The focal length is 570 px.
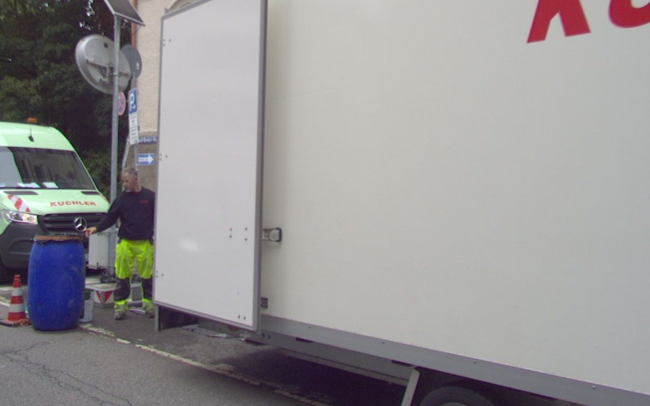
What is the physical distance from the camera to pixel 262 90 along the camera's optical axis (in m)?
3.60

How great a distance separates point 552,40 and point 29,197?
7533mm

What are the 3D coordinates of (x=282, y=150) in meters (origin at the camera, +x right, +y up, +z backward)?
(-0.28, 0.33, -3.69)

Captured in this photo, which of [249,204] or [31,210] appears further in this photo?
[31,210]

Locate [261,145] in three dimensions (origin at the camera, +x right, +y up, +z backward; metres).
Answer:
(-0.40, 0.35, -3.59)

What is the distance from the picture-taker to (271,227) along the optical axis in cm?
367

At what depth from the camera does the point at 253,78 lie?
3622mm

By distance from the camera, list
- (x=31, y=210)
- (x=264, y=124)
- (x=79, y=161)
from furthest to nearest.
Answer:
1. (x=79, y=161)
2. (x=31, y=210)
3. (x=264, y=124)

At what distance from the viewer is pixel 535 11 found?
2.77 meters

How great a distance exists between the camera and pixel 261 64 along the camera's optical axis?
358 centimetres

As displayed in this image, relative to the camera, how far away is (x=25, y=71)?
81.0ft

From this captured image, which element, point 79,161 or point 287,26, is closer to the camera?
point 287,26

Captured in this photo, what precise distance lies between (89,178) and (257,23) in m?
6.98

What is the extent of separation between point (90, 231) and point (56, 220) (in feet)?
2.73

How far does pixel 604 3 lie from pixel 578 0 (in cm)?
10

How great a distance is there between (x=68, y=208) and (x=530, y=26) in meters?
7.17

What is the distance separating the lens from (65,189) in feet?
29.0

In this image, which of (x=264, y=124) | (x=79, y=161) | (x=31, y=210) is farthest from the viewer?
(x=79, y=161)

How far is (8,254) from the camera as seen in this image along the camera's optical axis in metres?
7.66

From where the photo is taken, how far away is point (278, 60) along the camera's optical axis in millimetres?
3739

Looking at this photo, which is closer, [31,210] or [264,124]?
[264,124]

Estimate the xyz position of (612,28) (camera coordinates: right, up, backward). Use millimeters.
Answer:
(1187, 719, -2593)

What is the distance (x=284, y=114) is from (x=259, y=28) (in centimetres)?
57
